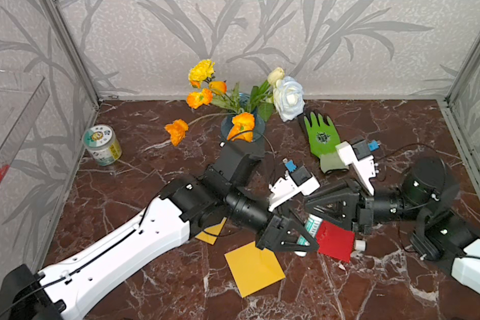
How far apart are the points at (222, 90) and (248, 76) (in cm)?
36.5
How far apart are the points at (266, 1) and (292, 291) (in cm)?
73.5
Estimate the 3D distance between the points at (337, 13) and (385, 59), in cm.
23.8
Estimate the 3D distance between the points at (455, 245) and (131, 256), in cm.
45.4
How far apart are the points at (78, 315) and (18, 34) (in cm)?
73.5
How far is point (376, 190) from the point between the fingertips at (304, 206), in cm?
11.9
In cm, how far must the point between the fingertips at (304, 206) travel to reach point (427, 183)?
19.3
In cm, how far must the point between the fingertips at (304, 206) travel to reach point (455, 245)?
22.8
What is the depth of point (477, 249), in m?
0.54
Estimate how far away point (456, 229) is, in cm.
57.0
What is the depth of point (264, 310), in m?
0.82
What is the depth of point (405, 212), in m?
0.60
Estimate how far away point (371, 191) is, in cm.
59.7
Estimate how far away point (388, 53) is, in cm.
115.4
